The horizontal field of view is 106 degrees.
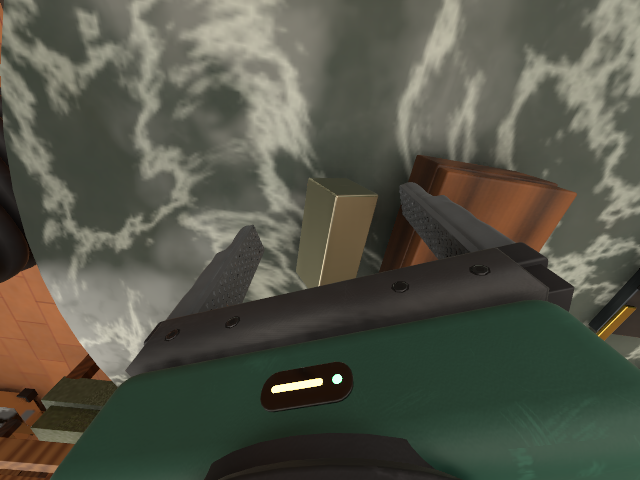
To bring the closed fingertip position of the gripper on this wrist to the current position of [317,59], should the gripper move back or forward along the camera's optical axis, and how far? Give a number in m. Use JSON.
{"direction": "forward", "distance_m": 0.020}

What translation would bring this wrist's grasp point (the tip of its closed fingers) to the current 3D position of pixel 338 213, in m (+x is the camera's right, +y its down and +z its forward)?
(0.008, -0.005, -0.001)

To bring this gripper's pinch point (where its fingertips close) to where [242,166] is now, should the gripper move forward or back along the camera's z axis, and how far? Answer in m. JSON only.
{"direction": "forward", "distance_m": 0.061}

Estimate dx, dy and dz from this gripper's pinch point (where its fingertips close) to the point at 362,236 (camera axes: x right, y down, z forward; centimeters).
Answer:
(3.1, 1.2, 2.5)

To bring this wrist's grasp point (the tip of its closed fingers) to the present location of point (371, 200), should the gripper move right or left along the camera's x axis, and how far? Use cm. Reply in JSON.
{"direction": "right", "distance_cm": 3.5}

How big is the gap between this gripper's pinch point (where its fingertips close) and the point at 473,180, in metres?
0.108

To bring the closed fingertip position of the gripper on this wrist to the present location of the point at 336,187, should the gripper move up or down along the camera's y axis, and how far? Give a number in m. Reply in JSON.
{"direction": "up", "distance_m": 0.026}

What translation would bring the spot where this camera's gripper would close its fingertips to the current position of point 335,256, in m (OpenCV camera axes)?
(0.007, 0.029, 0.020)

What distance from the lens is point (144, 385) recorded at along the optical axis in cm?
6.1

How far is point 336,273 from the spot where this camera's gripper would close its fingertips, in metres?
0.056

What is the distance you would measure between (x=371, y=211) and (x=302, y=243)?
72 millimetres

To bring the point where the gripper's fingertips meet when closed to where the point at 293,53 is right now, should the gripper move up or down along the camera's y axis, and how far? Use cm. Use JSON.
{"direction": "up", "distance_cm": 14.0}

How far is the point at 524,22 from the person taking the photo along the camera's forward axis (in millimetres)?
192

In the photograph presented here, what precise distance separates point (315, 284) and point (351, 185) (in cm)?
9.2

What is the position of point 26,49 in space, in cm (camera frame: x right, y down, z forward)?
(-24.6, -16.0, 20.5)

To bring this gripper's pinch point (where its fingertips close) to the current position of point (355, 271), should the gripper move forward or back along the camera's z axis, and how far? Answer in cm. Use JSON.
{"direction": "forward", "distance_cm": 4.3}

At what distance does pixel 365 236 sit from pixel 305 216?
0.185 ft

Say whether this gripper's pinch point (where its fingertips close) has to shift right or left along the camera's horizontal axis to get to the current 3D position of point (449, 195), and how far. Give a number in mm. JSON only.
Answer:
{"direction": "right", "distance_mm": 89}

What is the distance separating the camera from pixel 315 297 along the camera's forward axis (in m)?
0.073

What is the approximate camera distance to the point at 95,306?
0.336m
